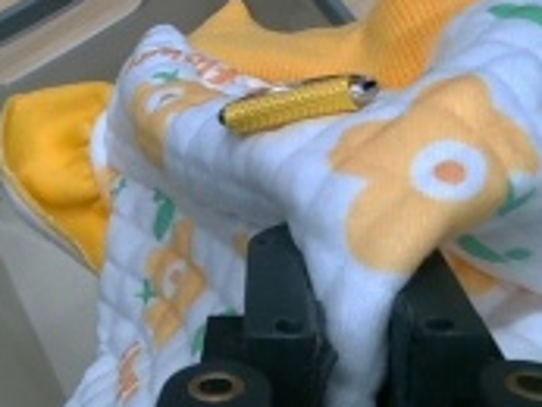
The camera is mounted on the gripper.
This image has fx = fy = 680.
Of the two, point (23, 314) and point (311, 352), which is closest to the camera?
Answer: Point (311, 352)
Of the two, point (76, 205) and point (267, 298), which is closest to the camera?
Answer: Point (267, 298)
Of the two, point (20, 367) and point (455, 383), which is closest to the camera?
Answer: Point (455, 383)
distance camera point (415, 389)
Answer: Roughly 7.6 cm
